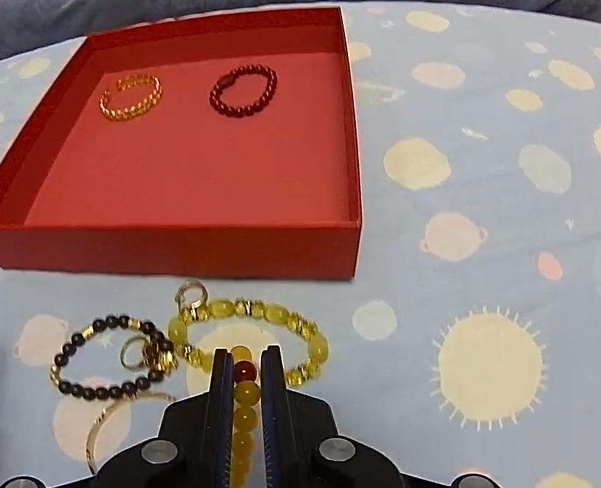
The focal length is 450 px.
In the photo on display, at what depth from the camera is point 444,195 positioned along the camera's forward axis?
286mm

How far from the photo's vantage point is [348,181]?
0.932 feet

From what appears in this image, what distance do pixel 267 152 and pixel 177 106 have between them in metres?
0.103

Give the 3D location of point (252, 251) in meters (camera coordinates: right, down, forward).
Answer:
(-0.025, 0.004, 0.232)

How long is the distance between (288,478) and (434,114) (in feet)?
1.046

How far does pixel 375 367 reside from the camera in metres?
0.227

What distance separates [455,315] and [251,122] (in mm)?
207

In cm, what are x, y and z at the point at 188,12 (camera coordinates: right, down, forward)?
(-21.7, -47.4, 80.9)

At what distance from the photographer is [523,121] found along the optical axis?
1.074 feet

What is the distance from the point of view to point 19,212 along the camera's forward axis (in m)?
0.285

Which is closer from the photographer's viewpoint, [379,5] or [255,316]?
[255,316]

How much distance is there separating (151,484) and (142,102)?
13.80 inches

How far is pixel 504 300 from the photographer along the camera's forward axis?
0.793ft

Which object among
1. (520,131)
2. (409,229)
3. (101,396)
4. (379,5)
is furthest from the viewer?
(379,5)

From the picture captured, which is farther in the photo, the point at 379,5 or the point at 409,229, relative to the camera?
the point at 379,5

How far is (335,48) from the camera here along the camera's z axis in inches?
15.13

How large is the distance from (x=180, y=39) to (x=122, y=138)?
116 mm

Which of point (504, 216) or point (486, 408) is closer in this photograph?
point (486, 408)

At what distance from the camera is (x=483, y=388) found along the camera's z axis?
0.703ft

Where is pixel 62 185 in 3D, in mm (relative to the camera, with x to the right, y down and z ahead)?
(-184, -47, 314)

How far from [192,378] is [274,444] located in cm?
16.0

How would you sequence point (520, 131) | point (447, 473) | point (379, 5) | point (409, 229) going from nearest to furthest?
point (447, 473) < point (409, 229) < point (520, 131) < point (379, 5)

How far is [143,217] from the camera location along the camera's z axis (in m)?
0.289
